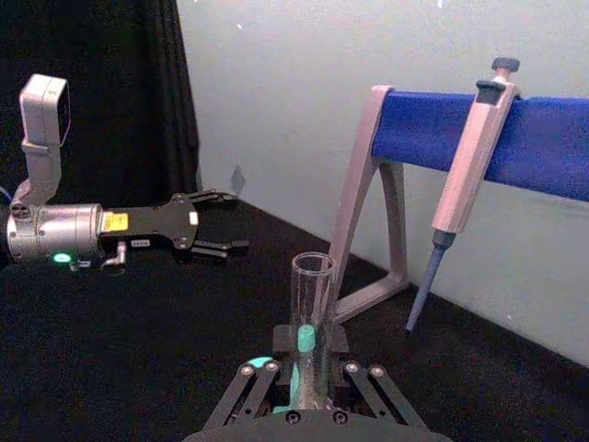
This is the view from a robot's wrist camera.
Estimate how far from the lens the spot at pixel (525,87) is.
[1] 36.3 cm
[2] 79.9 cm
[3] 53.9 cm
1
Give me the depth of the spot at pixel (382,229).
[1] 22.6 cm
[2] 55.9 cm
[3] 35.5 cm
2
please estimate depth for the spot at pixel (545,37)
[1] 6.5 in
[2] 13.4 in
2
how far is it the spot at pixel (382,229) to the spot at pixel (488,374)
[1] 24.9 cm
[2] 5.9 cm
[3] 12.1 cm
1
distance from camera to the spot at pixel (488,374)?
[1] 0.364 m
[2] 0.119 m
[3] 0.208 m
1
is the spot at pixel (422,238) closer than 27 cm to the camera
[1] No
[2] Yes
1
